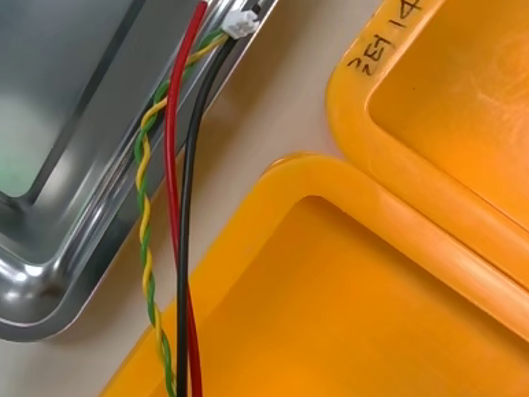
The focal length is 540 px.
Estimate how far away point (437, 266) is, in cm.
19.7
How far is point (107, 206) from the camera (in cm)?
26.2
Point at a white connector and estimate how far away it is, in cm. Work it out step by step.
Position in the image: (235, 23)
Endpoints: (222, 26), (257, 23)
Span in the image = sqrt((257 - 222)^2 + (26 - 23)^2) = 35 px
True span: about 1.4 cm
Distance = focal length * true span / span in the image = 540 * 1.4 / 35 = 21.6 cm
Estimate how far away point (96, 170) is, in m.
0.270
